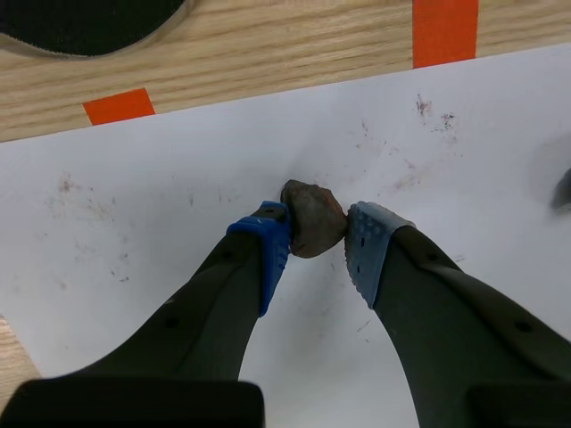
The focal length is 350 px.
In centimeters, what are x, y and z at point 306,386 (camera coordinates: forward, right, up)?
(16.2, 0.8, -7.7)

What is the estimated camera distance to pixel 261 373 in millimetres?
156

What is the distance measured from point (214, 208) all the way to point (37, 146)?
0.192 ft

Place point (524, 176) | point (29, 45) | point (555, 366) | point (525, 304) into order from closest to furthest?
1. point (555, 366)
2. point (29, 45)
3. point (524, 176)
4. point (525, 304)

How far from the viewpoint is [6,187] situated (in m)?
0.115

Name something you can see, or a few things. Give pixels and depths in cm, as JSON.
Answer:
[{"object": "white paper", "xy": [178, 224], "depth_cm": 12.4}]

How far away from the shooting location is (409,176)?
0.405 ft

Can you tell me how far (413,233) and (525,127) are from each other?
0.186ft

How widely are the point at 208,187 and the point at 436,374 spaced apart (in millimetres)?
89

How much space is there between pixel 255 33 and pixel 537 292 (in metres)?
0.152

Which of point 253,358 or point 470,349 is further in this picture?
point 253,358

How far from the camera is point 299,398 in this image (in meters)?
0.164

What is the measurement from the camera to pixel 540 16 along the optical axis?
105mm

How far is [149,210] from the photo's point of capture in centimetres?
12.2

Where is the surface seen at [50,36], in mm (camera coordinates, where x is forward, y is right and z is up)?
(95, -65, 51)

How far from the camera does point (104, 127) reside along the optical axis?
10.9 centimetres

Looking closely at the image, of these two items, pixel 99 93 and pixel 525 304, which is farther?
pixel 525 304

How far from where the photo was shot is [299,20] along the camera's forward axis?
0.332ft
